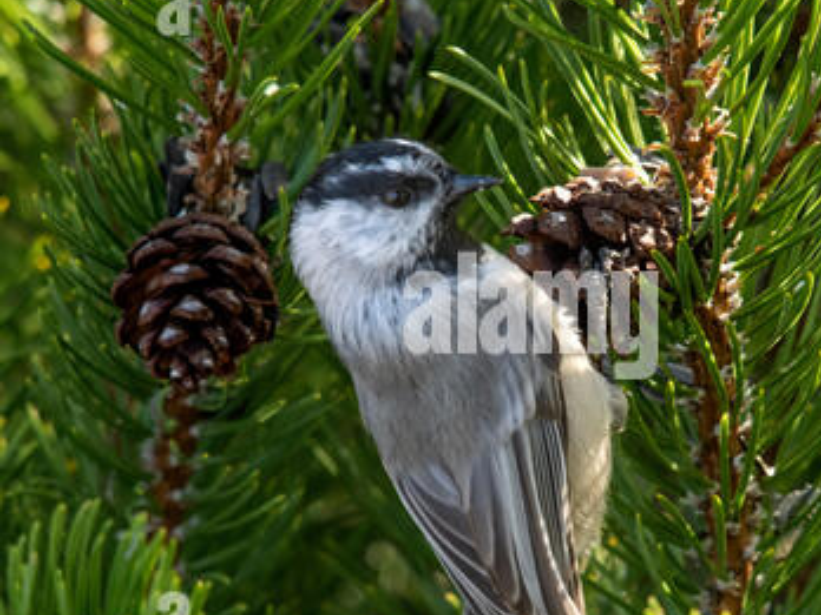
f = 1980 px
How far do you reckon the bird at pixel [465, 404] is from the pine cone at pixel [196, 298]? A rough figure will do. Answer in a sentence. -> I'd say 6 centimetres.
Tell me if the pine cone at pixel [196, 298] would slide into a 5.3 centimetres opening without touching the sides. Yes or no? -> yes
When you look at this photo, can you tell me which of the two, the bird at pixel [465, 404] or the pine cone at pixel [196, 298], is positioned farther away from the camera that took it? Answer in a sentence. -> The bird lies farther out.
